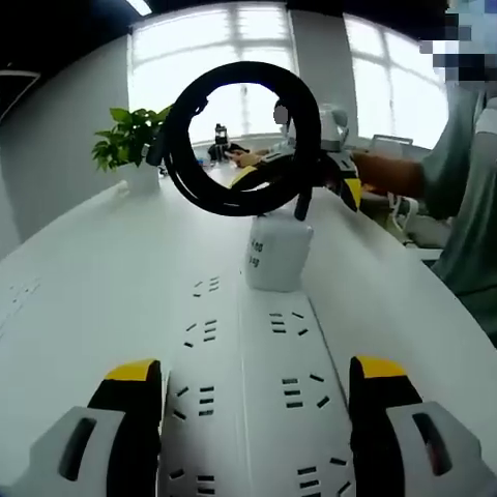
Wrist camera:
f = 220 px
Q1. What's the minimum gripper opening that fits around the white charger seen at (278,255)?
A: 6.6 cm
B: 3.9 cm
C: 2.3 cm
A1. B

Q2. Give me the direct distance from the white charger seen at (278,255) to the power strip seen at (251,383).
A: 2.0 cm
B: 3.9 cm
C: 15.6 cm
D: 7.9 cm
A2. D

